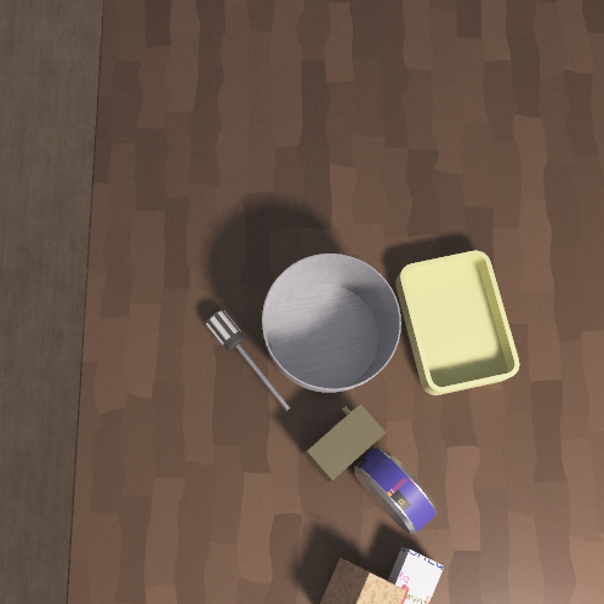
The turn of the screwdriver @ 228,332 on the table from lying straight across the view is 51°.
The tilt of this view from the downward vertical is 13°.
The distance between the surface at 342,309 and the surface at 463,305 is 130 mm.
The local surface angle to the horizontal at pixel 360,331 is 0°.
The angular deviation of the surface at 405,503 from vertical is 74°.
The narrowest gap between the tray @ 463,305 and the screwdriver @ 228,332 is 140 mm.
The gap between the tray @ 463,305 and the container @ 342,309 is 25 mm.
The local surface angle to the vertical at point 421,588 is 90°.
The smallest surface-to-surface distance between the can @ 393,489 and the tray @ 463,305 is 82 mm.
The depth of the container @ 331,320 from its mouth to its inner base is 86 mm.
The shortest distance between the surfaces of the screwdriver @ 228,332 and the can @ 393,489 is 89 mm.
